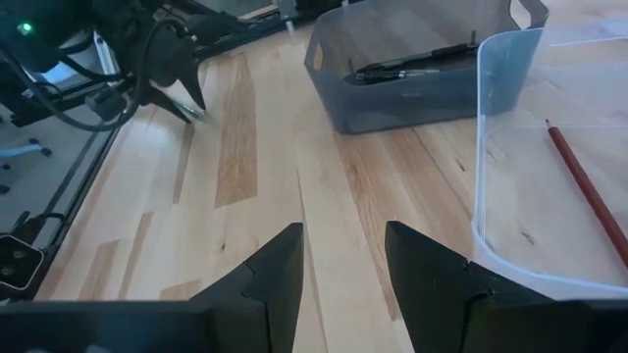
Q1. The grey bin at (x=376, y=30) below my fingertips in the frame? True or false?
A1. False.

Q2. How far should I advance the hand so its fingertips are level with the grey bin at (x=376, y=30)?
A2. About 13.5 inches.

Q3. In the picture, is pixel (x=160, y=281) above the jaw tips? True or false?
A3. False.

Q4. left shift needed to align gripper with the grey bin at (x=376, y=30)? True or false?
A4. False.

